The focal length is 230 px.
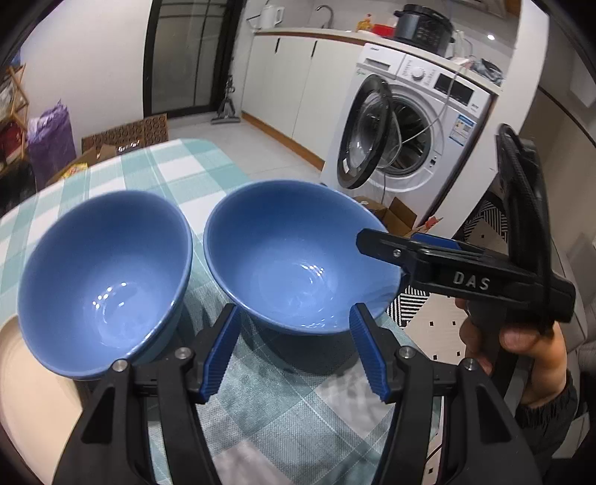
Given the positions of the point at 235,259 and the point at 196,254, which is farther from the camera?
the point at 196,254

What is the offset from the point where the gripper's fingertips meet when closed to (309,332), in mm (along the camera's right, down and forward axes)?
(8, 17, 2)

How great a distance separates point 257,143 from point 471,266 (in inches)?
65.66

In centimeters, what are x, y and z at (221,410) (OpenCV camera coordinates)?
(-6.4, 13.7, 15.0)

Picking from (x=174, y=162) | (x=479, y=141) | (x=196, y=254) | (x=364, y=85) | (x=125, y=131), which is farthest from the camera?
(x=125, y=131)

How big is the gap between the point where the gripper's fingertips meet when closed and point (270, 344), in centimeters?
9.6

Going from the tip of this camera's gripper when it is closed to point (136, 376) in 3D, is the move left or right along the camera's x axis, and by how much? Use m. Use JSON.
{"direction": "left", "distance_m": 0.056}

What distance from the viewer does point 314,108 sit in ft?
3.944

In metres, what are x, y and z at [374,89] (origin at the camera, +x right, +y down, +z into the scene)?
(0.286, -0.579, 0.654)

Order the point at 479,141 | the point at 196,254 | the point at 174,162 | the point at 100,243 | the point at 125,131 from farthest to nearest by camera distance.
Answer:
the point at 125,131 > the point at 479,141 > the point at 174,162 > the point at 196,254 > the point at 100,243

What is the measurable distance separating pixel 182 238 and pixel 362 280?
16.4cm

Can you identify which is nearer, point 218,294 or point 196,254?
point 218,294

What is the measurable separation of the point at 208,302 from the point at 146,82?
6.113 feet

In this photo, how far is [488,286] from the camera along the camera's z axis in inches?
3.42

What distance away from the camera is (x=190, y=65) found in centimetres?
122.2

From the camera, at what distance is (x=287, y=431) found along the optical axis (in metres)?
0.149

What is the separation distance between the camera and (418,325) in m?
0.792

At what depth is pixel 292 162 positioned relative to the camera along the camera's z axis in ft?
4.621

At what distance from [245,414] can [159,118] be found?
1.292m

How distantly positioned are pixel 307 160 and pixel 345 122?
510 mm

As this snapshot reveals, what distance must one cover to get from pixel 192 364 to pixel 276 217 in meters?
0.202

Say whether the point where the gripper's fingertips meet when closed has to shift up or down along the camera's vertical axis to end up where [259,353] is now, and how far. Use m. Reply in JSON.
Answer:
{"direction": "down", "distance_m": 0.064}

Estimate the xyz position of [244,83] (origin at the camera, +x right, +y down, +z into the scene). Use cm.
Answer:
(-45.9, -145.0, 160.8)

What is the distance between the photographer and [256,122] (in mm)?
1712

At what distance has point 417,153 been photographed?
896 mm

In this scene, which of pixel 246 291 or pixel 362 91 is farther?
pixel 362 91

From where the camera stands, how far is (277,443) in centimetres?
14.0
